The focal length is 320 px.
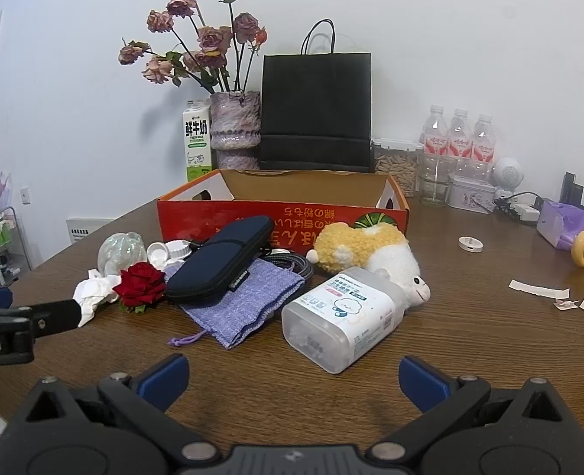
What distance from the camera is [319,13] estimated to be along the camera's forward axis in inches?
26.88

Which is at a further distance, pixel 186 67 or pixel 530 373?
pixel 186 67

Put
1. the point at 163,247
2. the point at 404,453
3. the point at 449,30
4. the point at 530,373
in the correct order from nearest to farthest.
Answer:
the point at 404,453
the point at 530,373
the point at 163,247
the point at 449,30

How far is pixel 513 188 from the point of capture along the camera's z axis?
2.136ft

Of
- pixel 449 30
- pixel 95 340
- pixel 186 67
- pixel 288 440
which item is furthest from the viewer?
pixel 186 67

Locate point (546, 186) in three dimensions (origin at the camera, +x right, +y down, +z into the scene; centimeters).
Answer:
(67.9, -16.6, 66.3)

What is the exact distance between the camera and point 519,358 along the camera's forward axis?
0.22m

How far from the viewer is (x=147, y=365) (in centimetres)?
22.5

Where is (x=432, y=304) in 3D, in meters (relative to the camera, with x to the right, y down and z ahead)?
(0.143, 0.066, 0.302)

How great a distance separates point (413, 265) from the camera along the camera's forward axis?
11.37 inches

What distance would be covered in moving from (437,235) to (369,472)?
0.49 meters

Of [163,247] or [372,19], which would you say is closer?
[163,247]

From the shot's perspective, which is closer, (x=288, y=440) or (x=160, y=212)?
(x=288, y=440)

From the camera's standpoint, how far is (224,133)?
747mm

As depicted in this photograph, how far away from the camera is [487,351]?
0.23 m

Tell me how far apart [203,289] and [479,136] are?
0.72 m

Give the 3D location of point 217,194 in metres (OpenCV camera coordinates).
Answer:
(-0.136, -0.081, 0.581)

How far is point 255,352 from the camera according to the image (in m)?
0.24

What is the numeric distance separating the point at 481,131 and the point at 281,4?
0.60 metres

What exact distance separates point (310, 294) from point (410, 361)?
134 mm

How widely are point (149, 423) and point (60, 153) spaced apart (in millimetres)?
1458

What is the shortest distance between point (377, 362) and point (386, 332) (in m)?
0.03

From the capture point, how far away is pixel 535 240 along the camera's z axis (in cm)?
48.8
